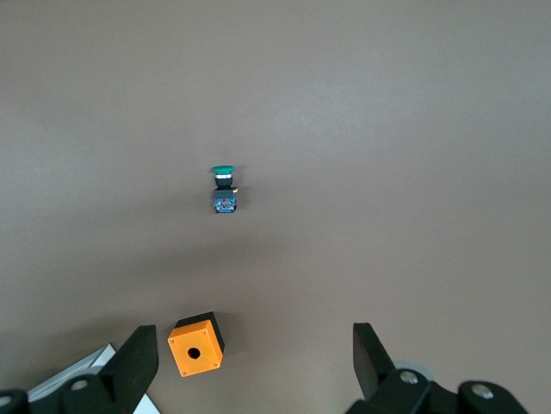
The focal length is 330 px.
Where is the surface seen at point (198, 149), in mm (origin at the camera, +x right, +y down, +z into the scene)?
(-136, -101, 576)

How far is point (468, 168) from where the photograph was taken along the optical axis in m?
0.585

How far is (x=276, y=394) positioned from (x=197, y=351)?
0.651 ft

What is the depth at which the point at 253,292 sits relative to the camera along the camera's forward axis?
62.5 centimetres

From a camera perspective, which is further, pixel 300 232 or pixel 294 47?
pixel 300 232

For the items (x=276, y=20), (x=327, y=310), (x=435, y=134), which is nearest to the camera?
(x=276, y=20)

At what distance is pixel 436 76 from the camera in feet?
1.825

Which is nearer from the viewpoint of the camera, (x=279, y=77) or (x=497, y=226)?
(x=279, y=77)

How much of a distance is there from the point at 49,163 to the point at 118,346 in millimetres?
363

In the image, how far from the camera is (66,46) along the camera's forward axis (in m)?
0.543

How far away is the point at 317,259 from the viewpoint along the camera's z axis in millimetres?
614

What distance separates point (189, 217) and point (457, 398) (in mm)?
543

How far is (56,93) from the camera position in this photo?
1.827ft

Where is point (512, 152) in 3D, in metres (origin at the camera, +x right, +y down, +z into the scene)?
(0.414, -0.099, 0.580)

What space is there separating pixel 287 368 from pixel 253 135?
452mm

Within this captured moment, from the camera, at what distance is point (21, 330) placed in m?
0.634

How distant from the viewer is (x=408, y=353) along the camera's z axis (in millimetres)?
650

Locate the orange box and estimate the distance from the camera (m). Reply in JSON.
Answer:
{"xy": [195, 344], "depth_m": 0.576}
